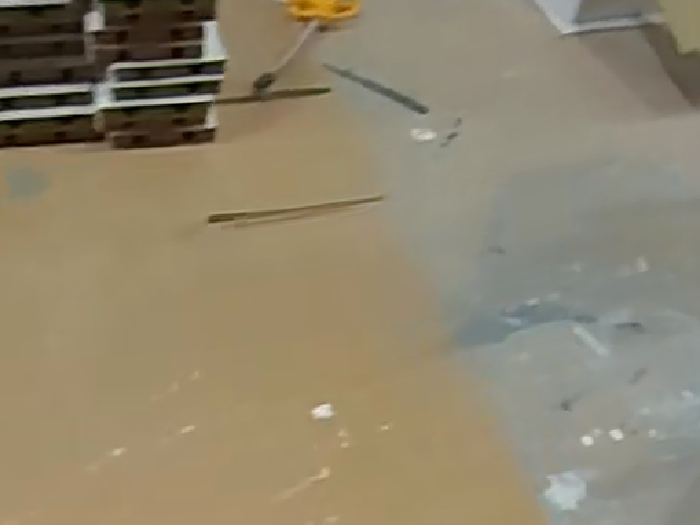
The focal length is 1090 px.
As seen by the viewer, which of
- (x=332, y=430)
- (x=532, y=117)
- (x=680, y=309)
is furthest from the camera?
(x=532, y=117)

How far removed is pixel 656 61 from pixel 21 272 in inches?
19.88

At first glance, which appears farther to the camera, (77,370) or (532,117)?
(532,117)

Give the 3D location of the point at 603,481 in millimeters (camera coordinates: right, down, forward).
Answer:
(130, 113, 568)

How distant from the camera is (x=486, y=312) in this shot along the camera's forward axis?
64.2 cm

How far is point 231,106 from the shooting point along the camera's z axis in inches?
28.91

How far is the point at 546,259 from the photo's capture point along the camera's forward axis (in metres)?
0.681

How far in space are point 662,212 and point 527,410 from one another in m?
0.207

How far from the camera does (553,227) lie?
698 millimetres

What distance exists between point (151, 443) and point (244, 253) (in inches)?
5.66

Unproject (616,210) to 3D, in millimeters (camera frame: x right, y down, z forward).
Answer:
(173, -33, 717)

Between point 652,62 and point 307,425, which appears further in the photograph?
point 652,62

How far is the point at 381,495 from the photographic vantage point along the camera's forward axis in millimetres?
535

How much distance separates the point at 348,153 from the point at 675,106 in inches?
9.93

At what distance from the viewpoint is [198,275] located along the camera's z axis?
621 mm

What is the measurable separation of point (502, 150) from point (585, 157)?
5.6 centimetres

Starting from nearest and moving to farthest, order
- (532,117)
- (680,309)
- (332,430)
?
(332,430) → (680,309) → (532,117)

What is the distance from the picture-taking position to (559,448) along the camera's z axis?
1.896 ft

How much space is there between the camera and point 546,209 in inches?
27.86

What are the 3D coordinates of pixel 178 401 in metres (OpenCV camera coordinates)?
(-0.089, 0.072, 0.556)

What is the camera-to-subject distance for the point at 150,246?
636 mm

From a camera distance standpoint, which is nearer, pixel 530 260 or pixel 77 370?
pixel 77 370

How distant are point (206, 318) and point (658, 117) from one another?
37.7 centimetres
